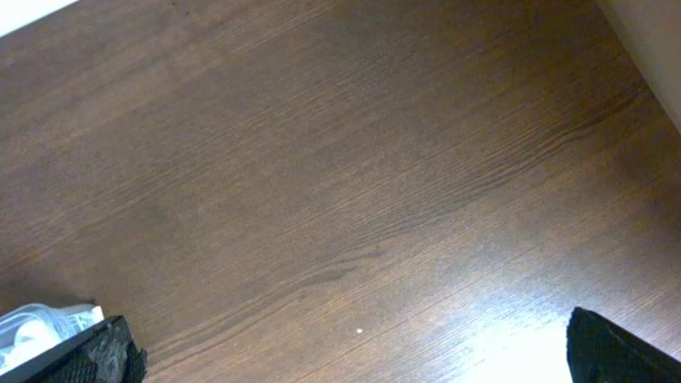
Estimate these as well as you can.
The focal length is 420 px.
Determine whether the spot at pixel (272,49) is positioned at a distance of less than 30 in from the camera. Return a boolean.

true

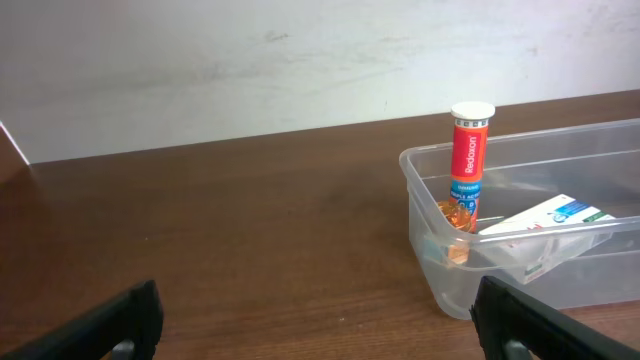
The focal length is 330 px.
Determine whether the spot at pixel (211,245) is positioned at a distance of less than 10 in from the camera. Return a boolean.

false

